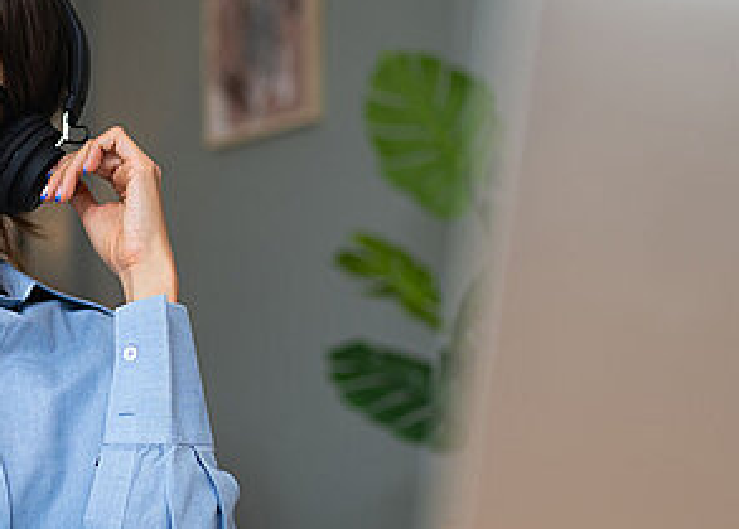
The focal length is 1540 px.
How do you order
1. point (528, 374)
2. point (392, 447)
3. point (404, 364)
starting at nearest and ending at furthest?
point (528, 374), point (404, 364), point (392, 447)

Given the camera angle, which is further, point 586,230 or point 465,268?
point 465,268

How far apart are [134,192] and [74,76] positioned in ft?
0.53

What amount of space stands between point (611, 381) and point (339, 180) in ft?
11.0

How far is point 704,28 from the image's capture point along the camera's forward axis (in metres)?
0.38

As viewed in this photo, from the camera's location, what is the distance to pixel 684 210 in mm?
393

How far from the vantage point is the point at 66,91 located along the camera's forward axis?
5.20ft

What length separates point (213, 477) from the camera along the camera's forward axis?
4.43ft

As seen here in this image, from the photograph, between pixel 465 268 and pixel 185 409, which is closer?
pixel 185 409

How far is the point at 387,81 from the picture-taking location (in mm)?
2728

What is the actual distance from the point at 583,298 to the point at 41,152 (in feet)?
3.82

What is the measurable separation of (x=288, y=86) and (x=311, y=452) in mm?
923

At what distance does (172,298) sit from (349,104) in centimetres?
236

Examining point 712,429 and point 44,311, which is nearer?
point 712,429

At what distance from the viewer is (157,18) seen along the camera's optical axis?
15.2 feet

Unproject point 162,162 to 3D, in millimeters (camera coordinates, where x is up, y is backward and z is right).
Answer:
(309, -4636, -625)

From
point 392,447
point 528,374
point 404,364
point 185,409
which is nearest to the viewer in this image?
point 528,374

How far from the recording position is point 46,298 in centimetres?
150

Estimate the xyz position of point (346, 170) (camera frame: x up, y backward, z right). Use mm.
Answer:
(228, -3719, -55)

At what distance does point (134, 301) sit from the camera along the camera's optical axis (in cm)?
143

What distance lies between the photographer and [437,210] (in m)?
2.75

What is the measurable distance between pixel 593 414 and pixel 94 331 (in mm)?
1124

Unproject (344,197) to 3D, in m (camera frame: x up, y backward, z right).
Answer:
(0.16, -3.73, -0.06)
